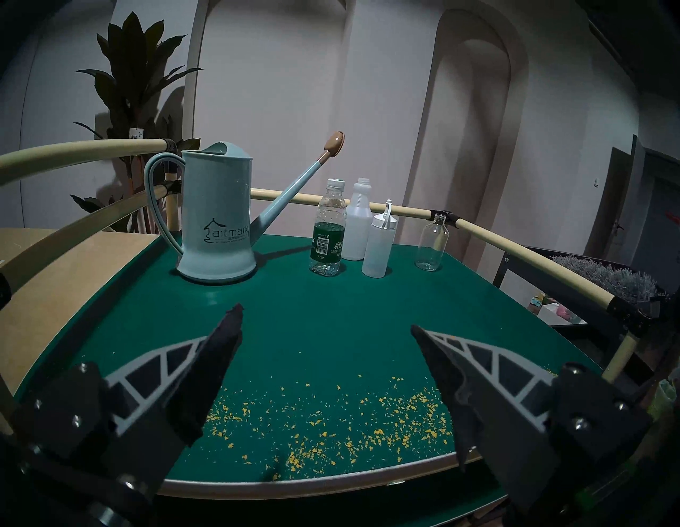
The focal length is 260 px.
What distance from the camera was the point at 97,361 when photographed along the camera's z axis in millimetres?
229

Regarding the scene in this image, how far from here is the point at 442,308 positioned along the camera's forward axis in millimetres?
464

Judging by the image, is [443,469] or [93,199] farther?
[93,199]

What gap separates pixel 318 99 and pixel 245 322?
4.935 feet

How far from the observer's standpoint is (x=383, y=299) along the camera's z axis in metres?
0.464

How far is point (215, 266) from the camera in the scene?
16.21 inches

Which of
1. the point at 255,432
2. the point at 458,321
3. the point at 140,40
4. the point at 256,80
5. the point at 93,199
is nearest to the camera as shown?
the point at 255,432

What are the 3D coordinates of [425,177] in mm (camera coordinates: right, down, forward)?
(656, -604, 1806)

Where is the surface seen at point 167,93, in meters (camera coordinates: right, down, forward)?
(-0.823, -0.832, 1.103)

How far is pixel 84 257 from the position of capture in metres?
0.460

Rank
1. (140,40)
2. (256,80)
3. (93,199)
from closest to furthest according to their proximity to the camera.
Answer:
1. (140,40)
2. (93,199)
3. (256,80)

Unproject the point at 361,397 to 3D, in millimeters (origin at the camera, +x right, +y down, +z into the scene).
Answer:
(28, 142, 260)

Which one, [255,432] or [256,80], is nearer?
[255,432]

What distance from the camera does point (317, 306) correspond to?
411mm

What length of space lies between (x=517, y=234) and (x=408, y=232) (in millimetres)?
921

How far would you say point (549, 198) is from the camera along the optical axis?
1.886 meters

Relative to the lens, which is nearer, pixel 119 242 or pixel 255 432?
pixel 255 432

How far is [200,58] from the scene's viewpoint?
1.222m

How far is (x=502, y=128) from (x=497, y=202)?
56.7 centimetres

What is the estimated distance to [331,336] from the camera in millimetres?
346

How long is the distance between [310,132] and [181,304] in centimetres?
141.8

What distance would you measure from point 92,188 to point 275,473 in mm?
1893

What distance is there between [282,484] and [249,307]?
0.801ft
